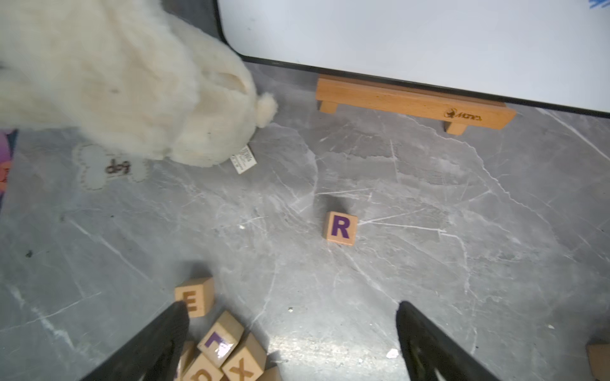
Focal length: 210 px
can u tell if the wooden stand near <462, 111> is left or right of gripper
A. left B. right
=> B
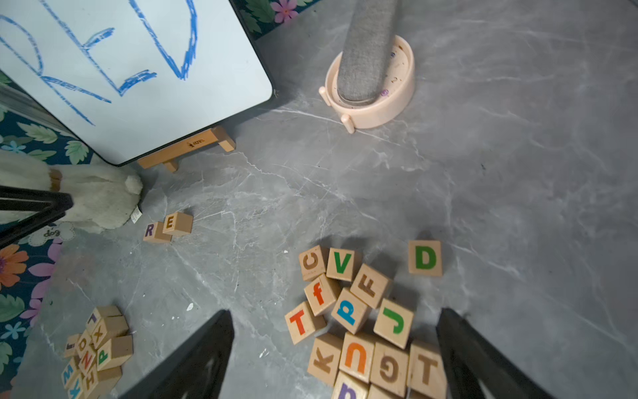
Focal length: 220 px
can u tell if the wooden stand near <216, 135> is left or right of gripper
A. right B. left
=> B
